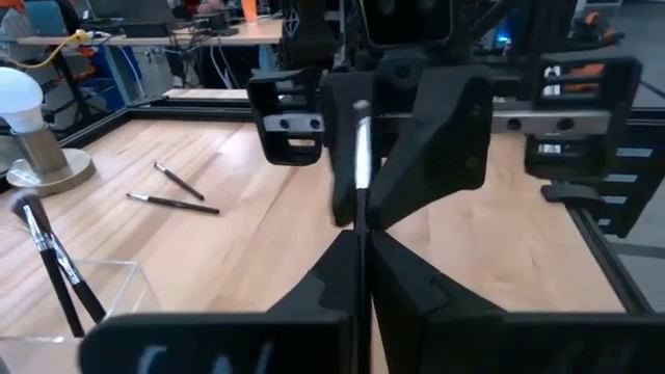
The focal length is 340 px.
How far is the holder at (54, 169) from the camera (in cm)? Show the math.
Actual span ≈ 7.6 cm
Opposite edges: (48, 194), (55, 138)
Span in the image = √((55 - 48)² + (194 - 138)²) = 56 px
Distance from the camera = focal length · actual span / span in the image = 340 · 7.6 / 56 = 46.1 cm
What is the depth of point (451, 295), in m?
0.064
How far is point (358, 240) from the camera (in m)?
0.099
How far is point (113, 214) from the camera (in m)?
0.405
